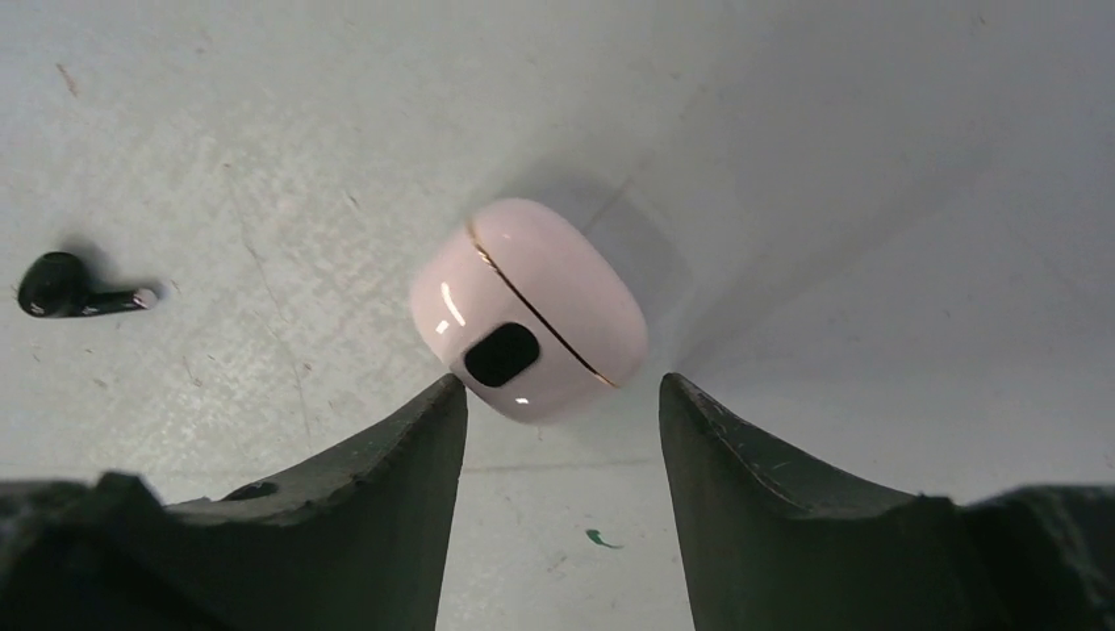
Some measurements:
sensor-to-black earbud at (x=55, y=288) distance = 15.0 cm
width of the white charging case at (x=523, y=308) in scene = 4.9 cm
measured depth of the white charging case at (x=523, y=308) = 12.3 cm
